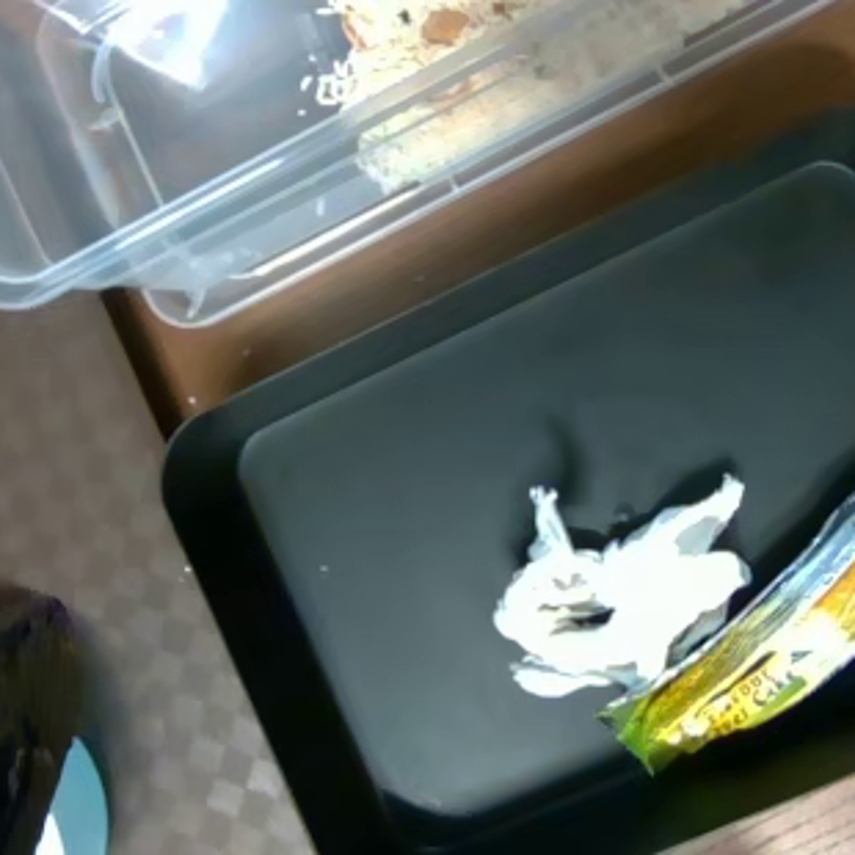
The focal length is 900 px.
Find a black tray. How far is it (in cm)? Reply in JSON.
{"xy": [765, 329], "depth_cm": 30.9}
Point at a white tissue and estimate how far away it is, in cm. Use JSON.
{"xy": [610, 610], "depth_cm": 30.1}
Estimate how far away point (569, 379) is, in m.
0.318
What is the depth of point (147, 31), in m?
0.338
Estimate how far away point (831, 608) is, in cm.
28.7
